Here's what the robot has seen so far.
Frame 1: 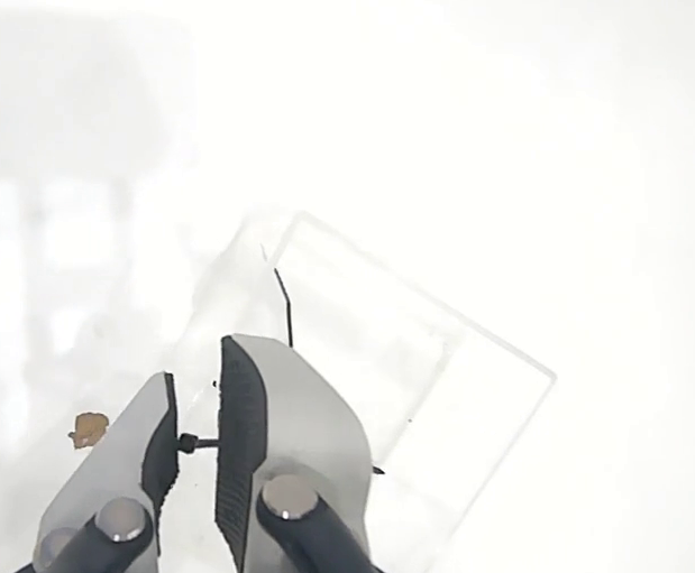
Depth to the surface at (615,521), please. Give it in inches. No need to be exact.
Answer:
I'd say 11 in.
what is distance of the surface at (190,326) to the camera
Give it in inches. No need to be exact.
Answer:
Around 7 in.
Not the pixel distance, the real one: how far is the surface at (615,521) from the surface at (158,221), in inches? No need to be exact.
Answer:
Somewhere around 10 in.
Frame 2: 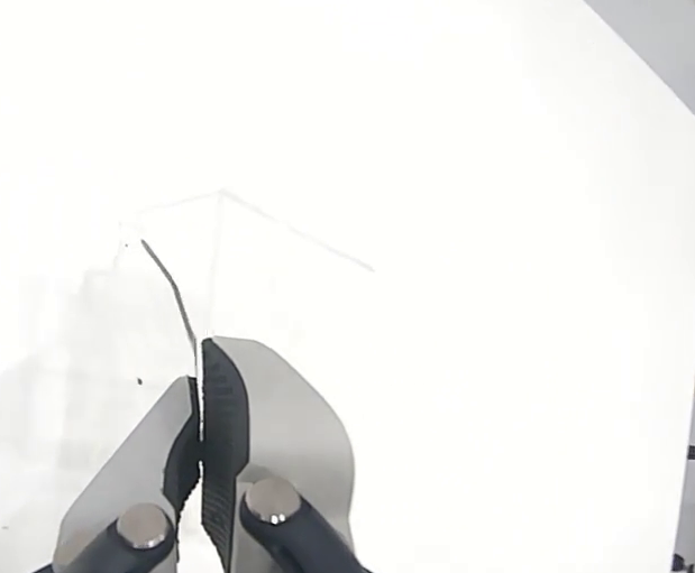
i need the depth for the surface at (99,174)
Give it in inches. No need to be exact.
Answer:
The surface at (99,174) sits about 8 in away.
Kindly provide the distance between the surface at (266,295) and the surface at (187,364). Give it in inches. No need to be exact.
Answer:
~2 in
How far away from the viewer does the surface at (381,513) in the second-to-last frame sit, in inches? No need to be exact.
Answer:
The camera is 9 in from the surface at (381,513) in the second-to-last frame.
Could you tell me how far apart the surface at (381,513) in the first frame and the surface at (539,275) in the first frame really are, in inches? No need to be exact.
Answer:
Somewhere around 4 in.
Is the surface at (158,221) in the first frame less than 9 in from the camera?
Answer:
Yes.
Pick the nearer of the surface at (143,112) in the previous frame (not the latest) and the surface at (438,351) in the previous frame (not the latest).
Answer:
The surface at (143,112) in the previous frame (not the latest) is closest.
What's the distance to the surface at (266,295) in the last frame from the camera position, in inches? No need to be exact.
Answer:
10 in from the camera.
